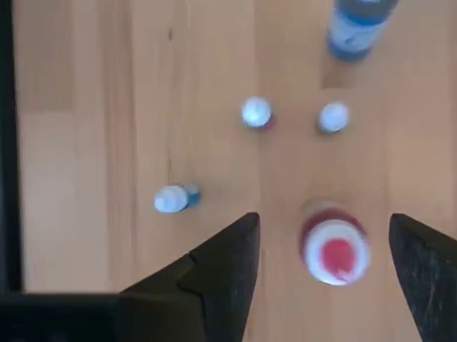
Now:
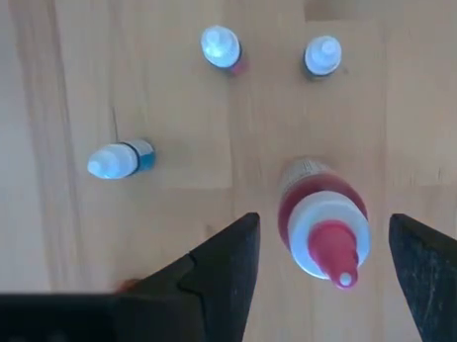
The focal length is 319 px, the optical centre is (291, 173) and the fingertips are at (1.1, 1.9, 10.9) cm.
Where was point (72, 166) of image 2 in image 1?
[135, 204]
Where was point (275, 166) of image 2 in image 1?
[296, 204]
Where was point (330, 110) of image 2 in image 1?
[341, 158]
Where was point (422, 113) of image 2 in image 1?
[419, 160]
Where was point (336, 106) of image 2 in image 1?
[346, 155]
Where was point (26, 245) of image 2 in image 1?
[94, 267]
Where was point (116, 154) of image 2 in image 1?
[174, 193]
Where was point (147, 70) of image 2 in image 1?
[198, 129]
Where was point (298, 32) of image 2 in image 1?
[315, 99]
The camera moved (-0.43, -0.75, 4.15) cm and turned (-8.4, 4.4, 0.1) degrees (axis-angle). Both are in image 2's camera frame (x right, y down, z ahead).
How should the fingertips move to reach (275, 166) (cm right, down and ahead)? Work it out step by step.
Same point in image 1: (296, 204)
Lens distortion: small
Corrected for the turn = (296, 204) rotated by (8.4, -4.4, -0.1) degrees = (271, 157)
Disparity in y = 157 − 166 = -9 px, too small to triangulate
Estimated depth ≈ 19.1 cm
Right of the camera = (x − centre x) × depth ÷ focal length = (275 − 291) × 19.1 ÷ 319 = -1.0 cm
Down from the camera = (y − centre y) × depth ÷ focal length = (166 − 173) × 19.1 ÷ 319 = -0.4 cm
Offset = (right, down, depth) − fingertips = (-1.0, -0.4, 19.1) − (1.1, 1.9, 10.9) = (-2.1, -2.3, 8.2) cm
Between the fingers? no
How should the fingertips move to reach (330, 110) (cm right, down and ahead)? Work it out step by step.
Same point in image 1: (341, 158)
Lens distortion: small, but the point shifts too little to triangulate reliably
Estimated depth ≈ 18.7 cm
Right of the camera = (x − centre x) × depth ÷ focal length = (330 − 291) × 18.7 ÷ 319 = 2.3 cm
Down from the camera = (y − centre y) × depth ÷ focal length = (110 − 173) × 18.7 ÷ 319 = -3.7 cm
Offset = (right, down, depth) − fingertips = (2.3, -3.7, 18.7) − (1.1, 1.9, 10.9) = (1.2, -5.6, 7.8) cm
Between the fingers? no
